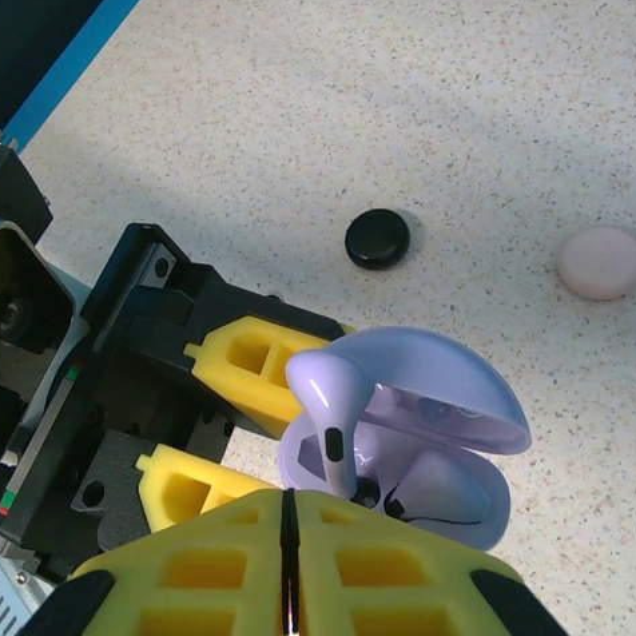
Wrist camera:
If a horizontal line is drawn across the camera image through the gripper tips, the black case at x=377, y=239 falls above it.
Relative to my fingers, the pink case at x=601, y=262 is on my right.
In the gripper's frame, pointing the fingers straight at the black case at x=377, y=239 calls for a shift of 0.07 metres right and 0.05 metres down.
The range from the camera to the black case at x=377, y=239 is 0.39 metres.
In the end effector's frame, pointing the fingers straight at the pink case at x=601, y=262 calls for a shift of 0.20 metres right and 0.04 metres down.
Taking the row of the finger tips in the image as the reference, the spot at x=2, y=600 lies below it.
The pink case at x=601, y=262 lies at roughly 0.33 metres from the camera.
